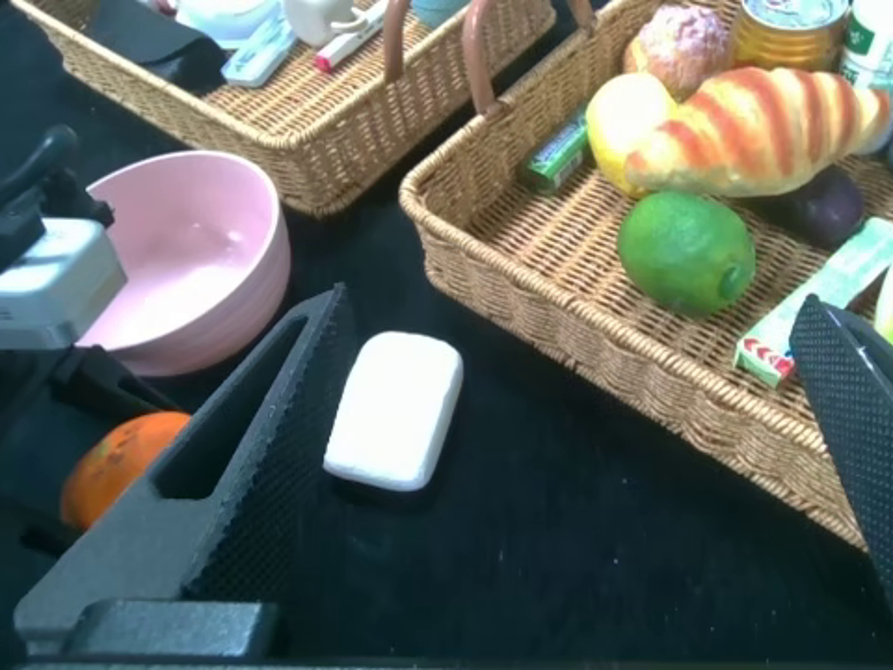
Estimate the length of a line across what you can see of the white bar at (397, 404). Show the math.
True span ≈ 8.8 cm
Opposite edges: (373, 486), (418, 334)
Span in pixels = √((418 - 373)² + (486 - 334)²) = 159 px
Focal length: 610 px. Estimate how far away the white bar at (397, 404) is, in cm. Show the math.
Distance = focal length × true span / span in pixels = 610 × 8.8 / 159 = 33.8 cm
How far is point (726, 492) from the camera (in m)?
0.308
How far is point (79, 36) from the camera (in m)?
0.481
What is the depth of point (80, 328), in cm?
18.8
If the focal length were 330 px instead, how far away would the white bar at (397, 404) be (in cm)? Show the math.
Distance = focal length × true span / span in pixels = 330 × 8.8 / 159 = 18.3 cm
